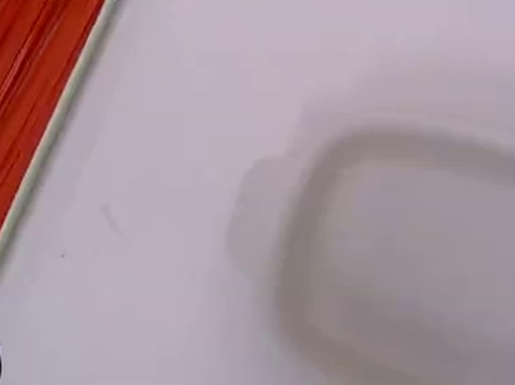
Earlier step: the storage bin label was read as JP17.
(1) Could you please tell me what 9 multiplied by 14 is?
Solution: 9 multiplied by 14 is 126.
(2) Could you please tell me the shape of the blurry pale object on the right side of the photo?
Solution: Rectangular with rounded corners
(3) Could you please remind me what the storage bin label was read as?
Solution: JP17
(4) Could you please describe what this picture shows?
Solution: A close view of a white surface with a blurry, pale, rounded-corner shape on the right and a reddish-orange streaked area beyond a pale edge at the top left.
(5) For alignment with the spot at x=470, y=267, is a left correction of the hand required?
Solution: No.
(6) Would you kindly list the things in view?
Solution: White surface, blurry pale object, reddish-orange streaked area
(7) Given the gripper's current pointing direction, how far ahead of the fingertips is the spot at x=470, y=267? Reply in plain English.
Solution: Approximately 7 inches.
